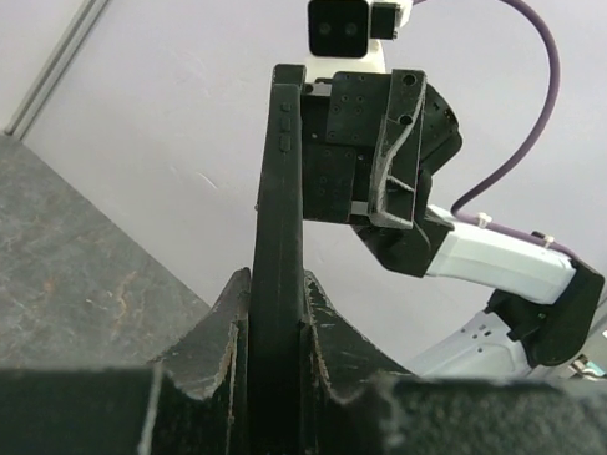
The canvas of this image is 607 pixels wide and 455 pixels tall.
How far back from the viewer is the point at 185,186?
89.6 cm

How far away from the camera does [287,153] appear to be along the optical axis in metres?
0.151

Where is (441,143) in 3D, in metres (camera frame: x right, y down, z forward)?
(0.115, -0.070, 0.410)

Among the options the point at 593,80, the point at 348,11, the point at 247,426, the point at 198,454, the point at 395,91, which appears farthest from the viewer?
the point at 593,80

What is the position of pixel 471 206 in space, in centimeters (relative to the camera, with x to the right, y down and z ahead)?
(28.1, -3.6, 82.9)

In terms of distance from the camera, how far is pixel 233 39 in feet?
2.788

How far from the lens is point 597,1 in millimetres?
759

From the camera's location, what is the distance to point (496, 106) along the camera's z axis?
0.798 m

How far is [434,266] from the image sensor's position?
455mm

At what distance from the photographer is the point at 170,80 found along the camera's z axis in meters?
0.877

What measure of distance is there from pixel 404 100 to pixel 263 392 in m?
0.242

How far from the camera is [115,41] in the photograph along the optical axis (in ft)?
2.895

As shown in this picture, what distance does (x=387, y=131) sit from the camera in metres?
0.286

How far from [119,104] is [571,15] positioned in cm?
78.0

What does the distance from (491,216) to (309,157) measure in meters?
0.591

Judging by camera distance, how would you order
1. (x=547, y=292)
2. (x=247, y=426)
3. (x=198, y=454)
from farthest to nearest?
(x=547, y=292) > (x=247, y=426) > (x=198, y=454)

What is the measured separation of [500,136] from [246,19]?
1.554ft

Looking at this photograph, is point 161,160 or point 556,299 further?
point 161,160

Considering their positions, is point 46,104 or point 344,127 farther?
point 46,104

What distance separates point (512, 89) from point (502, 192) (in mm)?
167

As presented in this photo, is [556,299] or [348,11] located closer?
[348,11]

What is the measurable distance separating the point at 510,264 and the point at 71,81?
0.830 m

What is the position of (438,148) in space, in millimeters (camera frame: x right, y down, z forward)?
(112, -66, 412)
